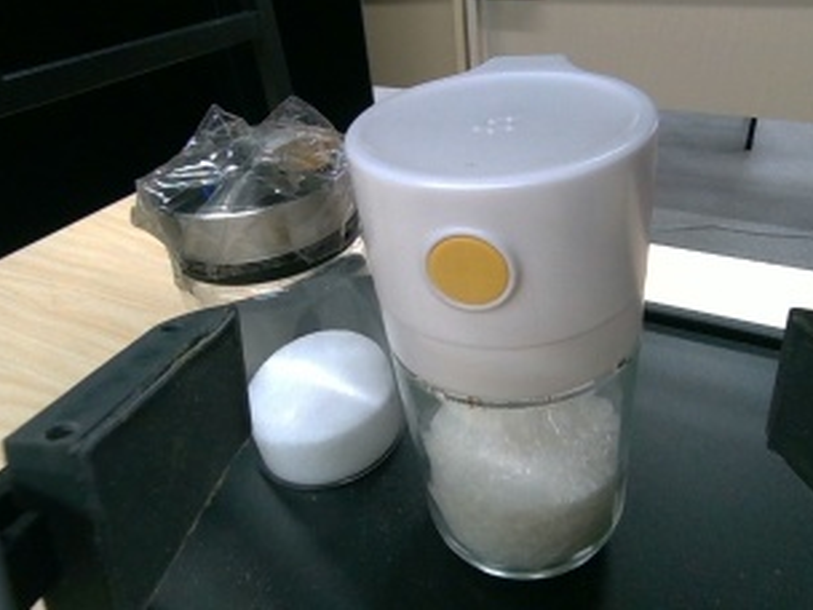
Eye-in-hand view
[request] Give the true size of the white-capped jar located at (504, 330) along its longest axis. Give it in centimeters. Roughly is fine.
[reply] 13 cm.
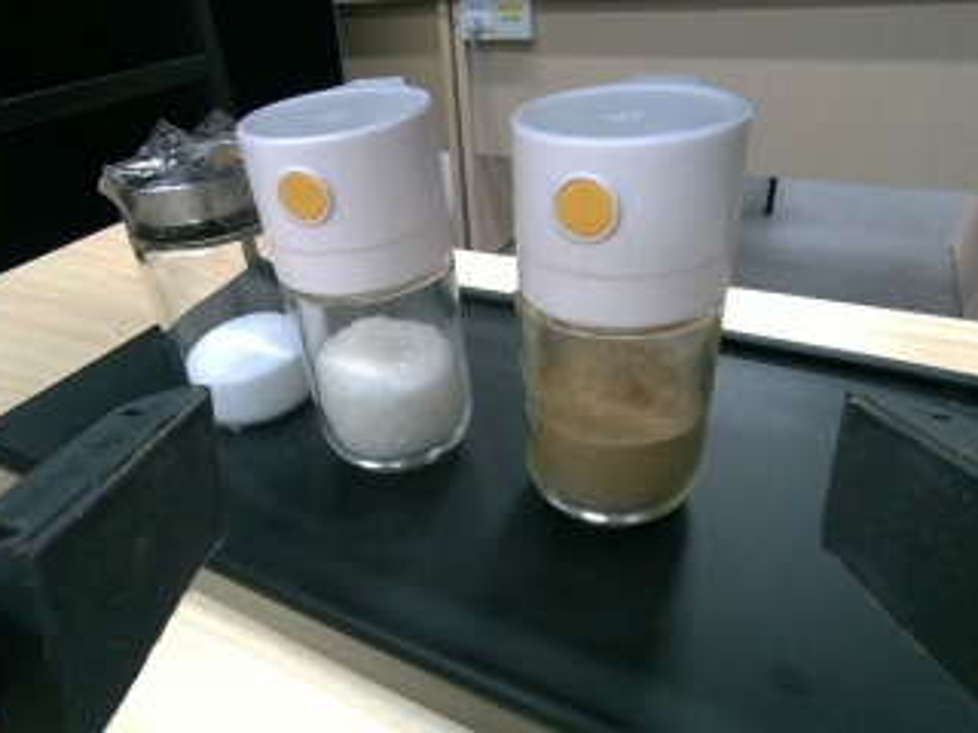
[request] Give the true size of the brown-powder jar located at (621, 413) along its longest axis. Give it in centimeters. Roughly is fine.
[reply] 13 cm.
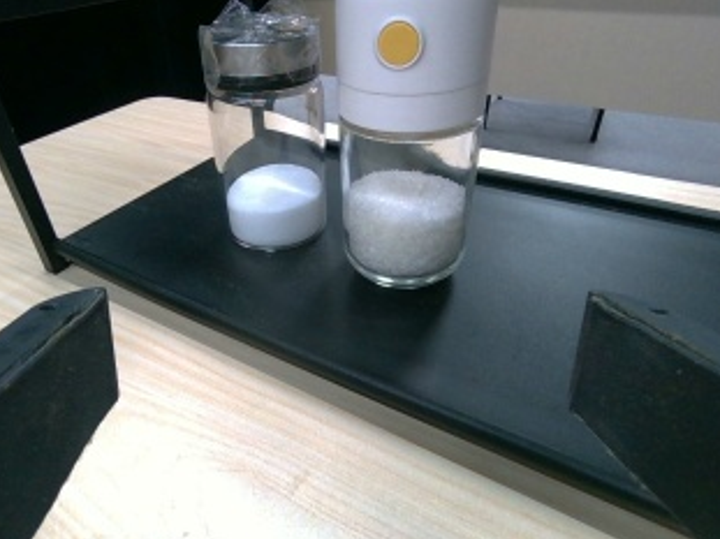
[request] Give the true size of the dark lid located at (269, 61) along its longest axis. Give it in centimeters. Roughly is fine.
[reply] 5 cm.
